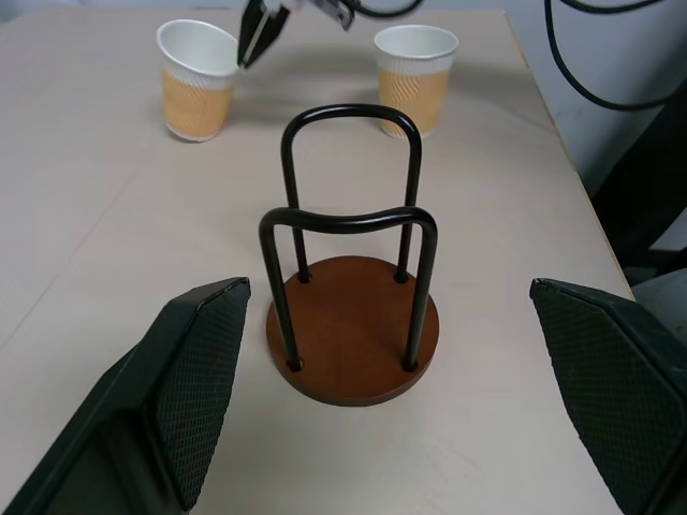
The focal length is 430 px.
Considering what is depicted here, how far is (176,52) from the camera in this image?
36.5cm

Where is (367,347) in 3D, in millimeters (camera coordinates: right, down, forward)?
(14, 49, 236)

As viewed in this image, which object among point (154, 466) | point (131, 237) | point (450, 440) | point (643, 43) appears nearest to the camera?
point (154, 466)

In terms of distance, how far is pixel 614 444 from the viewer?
7.2 centimetres

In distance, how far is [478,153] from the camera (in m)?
0.378

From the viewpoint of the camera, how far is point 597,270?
0.284 m

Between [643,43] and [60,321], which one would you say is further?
[643,43]

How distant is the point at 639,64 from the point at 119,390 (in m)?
1.046

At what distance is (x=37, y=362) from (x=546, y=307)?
284 mm

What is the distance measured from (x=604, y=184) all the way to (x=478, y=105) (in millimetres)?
588

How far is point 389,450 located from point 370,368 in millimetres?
42

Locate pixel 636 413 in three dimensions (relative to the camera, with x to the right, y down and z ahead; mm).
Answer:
(47, 25, 66)

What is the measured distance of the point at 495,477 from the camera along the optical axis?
199 millimetres

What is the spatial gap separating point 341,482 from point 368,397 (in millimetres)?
42

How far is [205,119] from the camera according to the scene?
0.383 metres

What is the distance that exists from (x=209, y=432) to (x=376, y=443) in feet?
0.498

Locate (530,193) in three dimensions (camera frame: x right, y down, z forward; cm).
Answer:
(15.3, -5.4, 34.0)

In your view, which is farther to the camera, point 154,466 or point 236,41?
point 236,41

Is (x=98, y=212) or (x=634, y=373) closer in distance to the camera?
(x=634, y=373)

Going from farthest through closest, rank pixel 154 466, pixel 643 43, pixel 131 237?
pixel 643 43
pixel 131 237
pixel 154 466

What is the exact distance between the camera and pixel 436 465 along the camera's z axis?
0.667 feet

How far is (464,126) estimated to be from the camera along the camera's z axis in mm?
409

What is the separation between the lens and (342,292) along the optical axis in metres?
0.262
